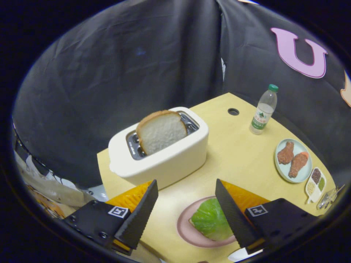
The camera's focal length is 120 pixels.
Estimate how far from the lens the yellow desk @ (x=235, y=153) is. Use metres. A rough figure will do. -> That's 0.35 meters.
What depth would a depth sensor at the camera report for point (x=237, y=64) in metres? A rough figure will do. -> It's roughly 0.49 meters from the lens.
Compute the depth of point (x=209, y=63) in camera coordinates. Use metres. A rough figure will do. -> The depth is 0.56 meters.
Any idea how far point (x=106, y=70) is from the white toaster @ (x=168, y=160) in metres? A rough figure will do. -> They're about 0.53 meters apart.
